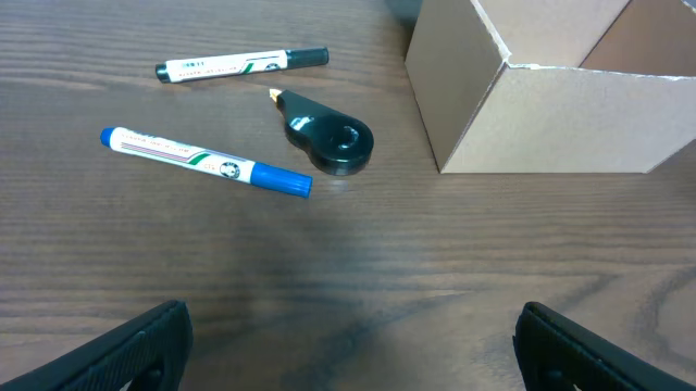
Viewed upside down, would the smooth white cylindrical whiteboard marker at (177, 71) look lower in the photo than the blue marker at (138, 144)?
yes
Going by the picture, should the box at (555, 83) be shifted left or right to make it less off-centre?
left
